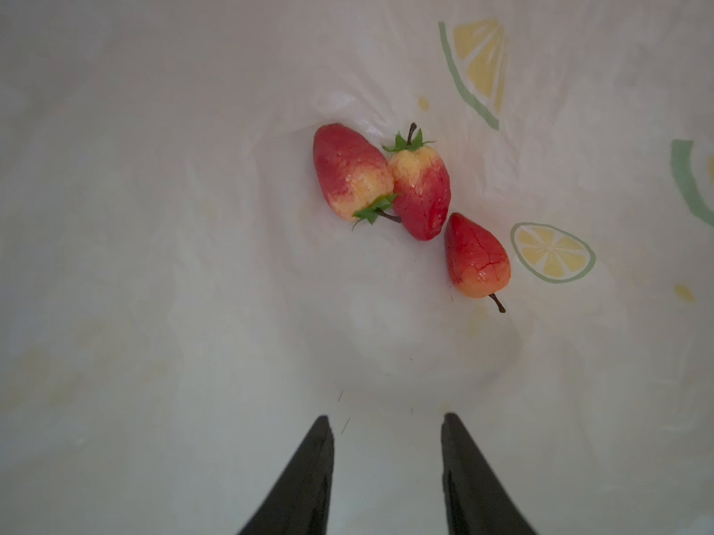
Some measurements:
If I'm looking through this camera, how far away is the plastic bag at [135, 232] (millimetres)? 193 mm
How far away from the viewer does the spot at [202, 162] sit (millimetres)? 212 mm
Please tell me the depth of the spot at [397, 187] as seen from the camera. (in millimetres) 222 mm
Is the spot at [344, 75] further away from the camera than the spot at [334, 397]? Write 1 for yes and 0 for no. 1
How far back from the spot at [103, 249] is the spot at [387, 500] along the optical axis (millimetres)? 31 mm
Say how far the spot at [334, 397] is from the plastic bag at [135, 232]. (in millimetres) 158 mm
